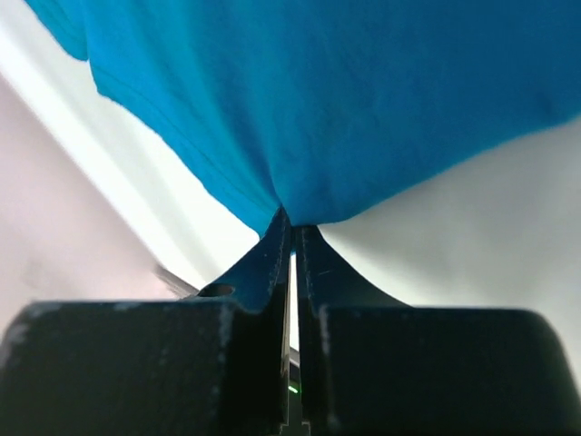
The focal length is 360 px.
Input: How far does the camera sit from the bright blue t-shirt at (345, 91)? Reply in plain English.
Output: It's about 103 millimeters away.
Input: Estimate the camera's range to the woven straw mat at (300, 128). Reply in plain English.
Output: I don't see the woven straw mat anywhere in the frame.
